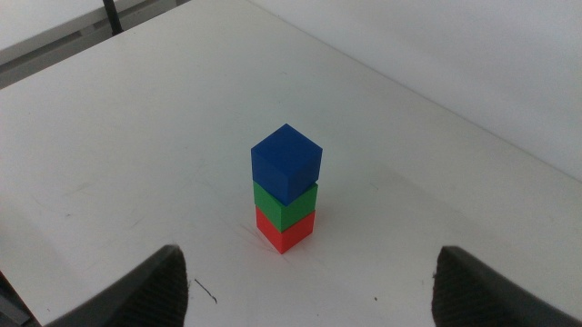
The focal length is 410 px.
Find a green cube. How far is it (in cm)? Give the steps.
Location: (284, 216)
Opposite edges: (257, 206), (313, 207)
Size in pixels = √((313 - 257)² + (207 - 206)²) = 56 px
Real size ≈ 6.3 cm
Distance from the camera = focal length × real size / size in pixels = 410 × 6.3 / 56 = 46.1 cm
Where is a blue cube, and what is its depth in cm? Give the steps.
Location: (285, 155)
Opposite edges: (260, 142), (312, 184)
Size in pixels = √((312 - 260)² + (184 - 142)²) = 67 px
Real size ≈ 6.9 cm
Distance from the camera = focal length × real size / size in pixels = 410 × 6.9 / 67 = 42.2 cm
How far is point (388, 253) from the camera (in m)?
0.498
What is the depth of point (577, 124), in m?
0.549
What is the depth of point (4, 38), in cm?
70.5
